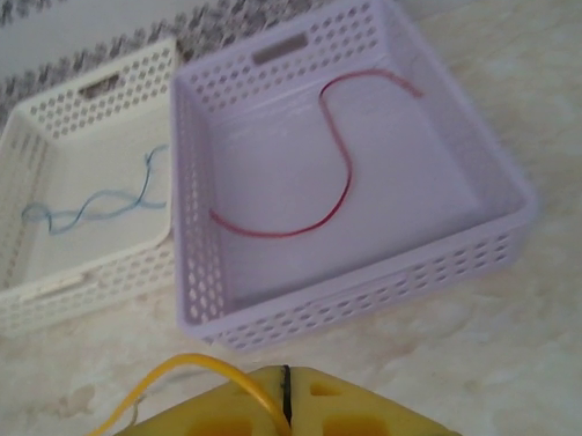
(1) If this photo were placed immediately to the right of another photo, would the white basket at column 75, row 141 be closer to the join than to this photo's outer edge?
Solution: Yes
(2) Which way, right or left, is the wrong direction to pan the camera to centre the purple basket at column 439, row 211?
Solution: Left
